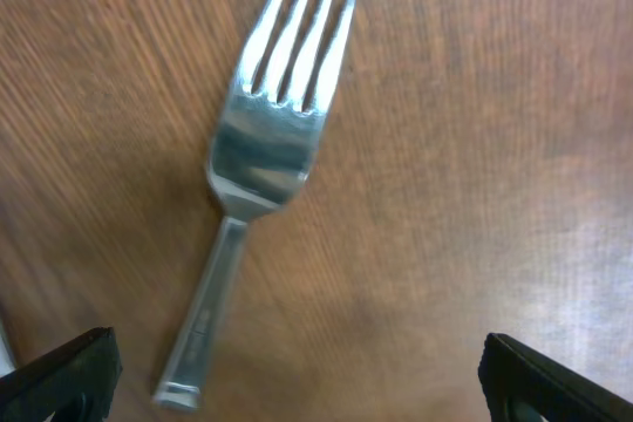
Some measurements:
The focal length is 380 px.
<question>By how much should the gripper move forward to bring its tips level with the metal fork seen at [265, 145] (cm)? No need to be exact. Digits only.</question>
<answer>4</answer>
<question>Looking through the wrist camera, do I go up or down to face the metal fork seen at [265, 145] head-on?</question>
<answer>up</answer>
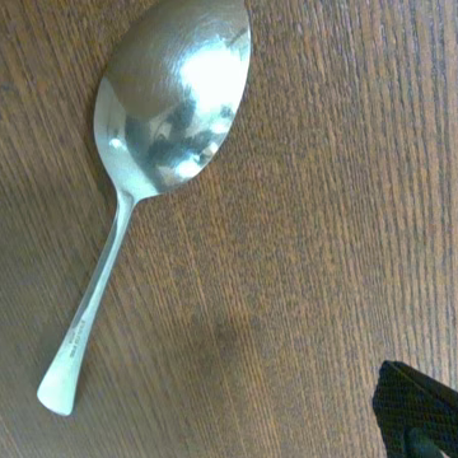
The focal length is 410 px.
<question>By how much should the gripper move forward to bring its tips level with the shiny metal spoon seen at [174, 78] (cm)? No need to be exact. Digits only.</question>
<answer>6</answer>
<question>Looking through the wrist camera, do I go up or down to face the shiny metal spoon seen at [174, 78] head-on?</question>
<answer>up</answer>
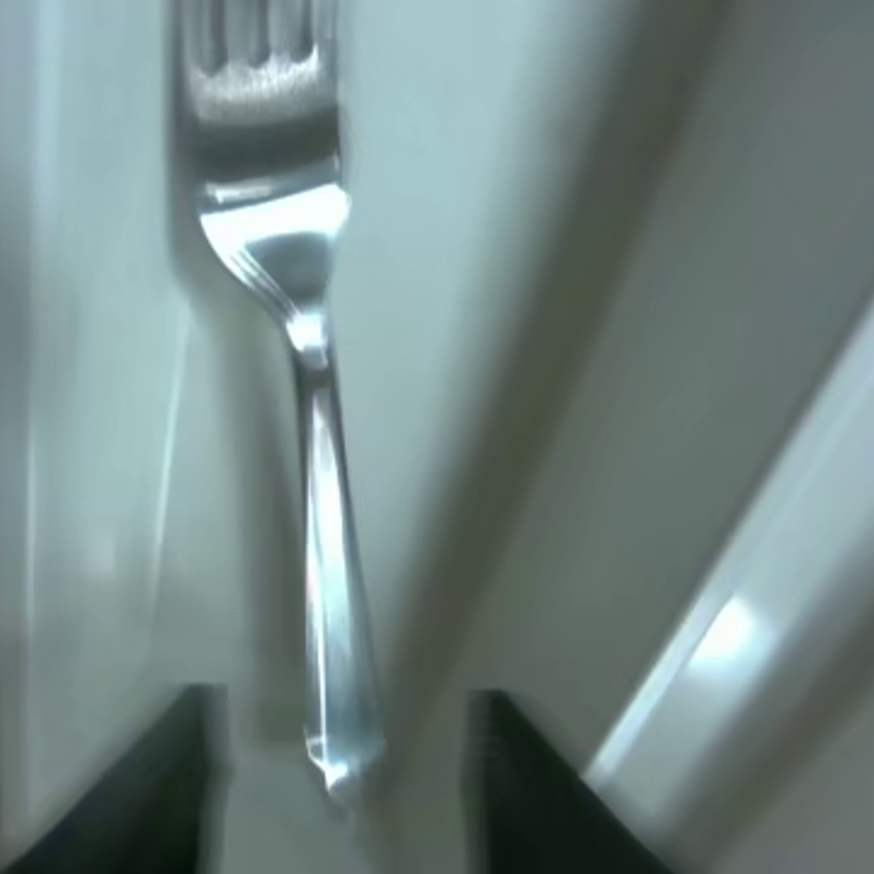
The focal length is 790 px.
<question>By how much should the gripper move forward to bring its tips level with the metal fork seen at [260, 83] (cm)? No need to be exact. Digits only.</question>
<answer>6</answer>
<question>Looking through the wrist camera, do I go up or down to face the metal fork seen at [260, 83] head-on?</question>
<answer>up</answer>
